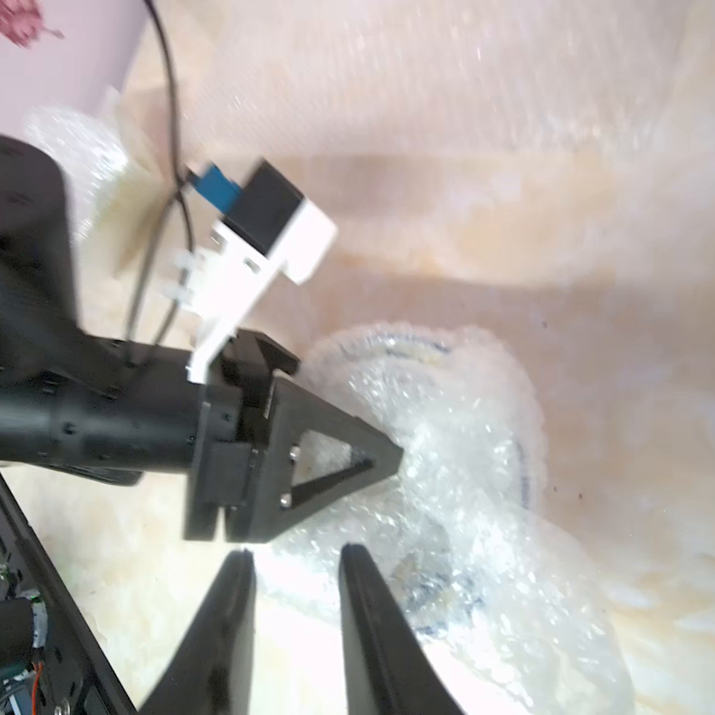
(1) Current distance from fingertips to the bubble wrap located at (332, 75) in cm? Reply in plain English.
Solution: About 36.7 cm.
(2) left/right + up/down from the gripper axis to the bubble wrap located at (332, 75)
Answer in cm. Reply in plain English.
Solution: Move 2.6 cm right and 12.9 cm up.
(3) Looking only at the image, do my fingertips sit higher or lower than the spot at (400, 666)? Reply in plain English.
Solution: The fingertips are higher in the image.
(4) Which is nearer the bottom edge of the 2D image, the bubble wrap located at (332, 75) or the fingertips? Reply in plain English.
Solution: The fingertips are closer to the bottom edge than the bubble wrap located at (332, 75).
